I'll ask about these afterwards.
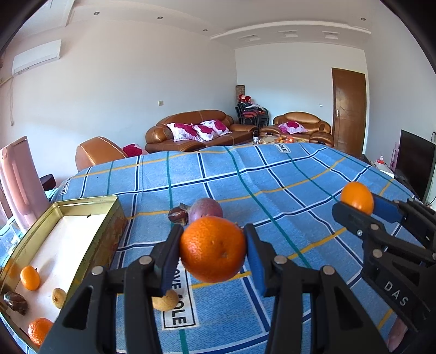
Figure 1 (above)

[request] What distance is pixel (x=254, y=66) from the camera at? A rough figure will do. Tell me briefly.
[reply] The distance between the lens and pixel (x=254, y=66) is 3.5 meters.
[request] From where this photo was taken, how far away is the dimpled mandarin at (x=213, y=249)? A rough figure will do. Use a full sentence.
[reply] The distance between the lens and the dimpled mandarin at (x=213, y=249) is 0.1 meters.
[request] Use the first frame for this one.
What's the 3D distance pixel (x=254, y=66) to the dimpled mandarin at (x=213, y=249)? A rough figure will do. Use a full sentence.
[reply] The vector from pixel (x=254, y=66) to the dimpled mandarin at (x=213, y=249) has a length of 4.8 meters.
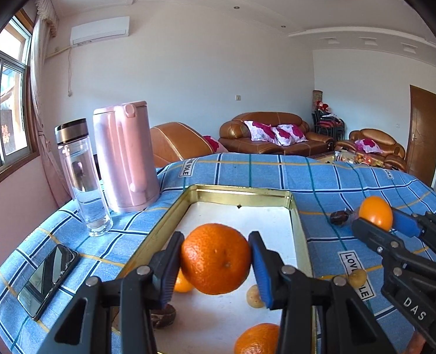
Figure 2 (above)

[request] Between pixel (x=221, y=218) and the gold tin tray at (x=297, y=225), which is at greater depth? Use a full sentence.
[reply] Of pixel (x=221, y=218) and the gold tin tray at (x=297, y=225), the camera is farther from pixel (x=221, y=218).
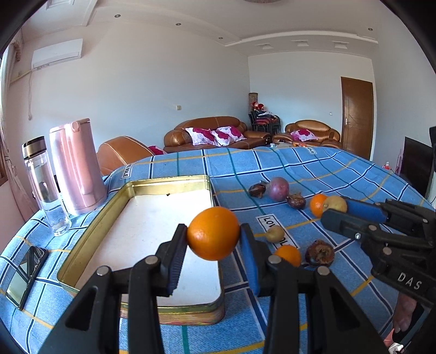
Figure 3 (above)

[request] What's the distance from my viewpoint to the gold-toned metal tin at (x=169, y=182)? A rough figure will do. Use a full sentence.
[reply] The gold-toned metal tin at (x=169, y=182) sits 0.4 meters from the camera.
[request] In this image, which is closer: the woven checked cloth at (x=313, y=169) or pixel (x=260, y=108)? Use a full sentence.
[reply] Of the woven checked cloth at (x=313, y=169) and pixel (x=260, y=108), nearest the camera position is the woven checked cloth at (x=313, y=169).
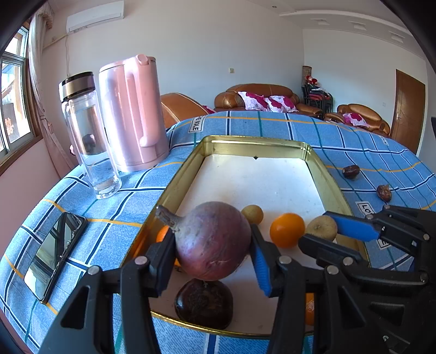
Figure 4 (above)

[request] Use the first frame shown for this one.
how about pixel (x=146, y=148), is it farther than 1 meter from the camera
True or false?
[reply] true
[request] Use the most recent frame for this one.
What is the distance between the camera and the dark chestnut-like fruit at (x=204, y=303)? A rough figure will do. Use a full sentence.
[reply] The range from the camera to the dark chestnut-like fruit at (x=204, y=303) is 0.1 meters.
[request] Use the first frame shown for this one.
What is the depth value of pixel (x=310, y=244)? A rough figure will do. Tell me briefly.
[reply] The camera is separated from pixel (x=310, y=244) by 0.2 meters.
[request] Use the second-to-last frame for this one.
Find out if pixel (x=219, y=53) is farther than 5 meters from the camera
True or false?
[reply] false
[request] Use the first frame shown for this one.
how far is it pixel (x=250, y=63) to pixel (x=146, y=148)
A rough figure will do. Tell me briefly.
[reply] The distance of pixel (x=250, y=63) from pixel (x=146, y=148) is about 3.5 meters.
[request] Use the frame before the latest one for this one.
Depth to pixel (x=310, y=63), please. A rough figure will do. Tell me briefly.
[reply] The depth at pixel (x=310, y=63) is 2.8 meters.
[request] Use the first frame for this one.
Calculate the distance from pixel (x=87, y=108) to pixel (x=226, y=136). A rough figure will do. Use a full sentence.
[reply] The direct distance between pixel (x=87, y=108) and pixel (x=226, y=136) works out to 2.3 meters.
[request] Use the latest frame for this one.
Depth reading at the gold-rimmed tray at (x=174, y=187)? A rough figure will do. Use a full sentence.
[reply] The depth at the gold-rimmed tray at (x=174, y=187) is 0.2 meters.
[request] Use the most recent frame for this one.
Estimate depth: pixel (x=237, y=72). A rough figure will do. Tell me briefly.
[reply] The range from the camera to pixel (x=237, y=72) is 2.4 meters.
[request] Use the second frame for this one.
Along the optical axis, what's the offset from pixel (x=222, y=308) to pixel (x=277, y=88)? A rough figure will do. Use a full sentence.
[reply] Behind pixel (x=222, y=308), at a greater camera distance, sits pixel (x=277, y=88), by 3.0 meters.
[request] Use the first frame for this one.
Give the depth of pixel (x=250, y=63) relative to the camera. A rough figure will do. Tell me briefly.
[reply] The photo places pixel (x=250, y=63) at a depth of 3.5 meters.
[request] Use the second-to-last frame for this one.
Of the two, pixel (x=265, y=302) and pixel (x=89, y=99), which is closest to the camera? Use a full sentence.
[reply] Of pixel (x=265, y=302) and pixel (x=89, y=99), the one in front from the camera's view is pixel (x=265, y=302).
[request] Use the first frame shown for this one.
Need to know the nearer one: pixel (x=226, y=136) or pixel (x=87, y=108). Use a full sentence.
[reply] Measured from the camera, the closer of pixel (x=226, y=136) and pixel (x=87, y=108) is pixel (x=87, y=108).
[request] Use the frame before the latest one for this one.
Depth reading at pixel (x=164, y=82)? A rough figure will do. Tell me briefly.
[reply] Looking through the camera, pixel (x=164, y=82) is about 2.4 meters away.
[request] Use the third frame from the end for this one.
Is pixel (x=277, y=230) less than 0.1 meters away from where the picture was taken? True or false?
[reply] false
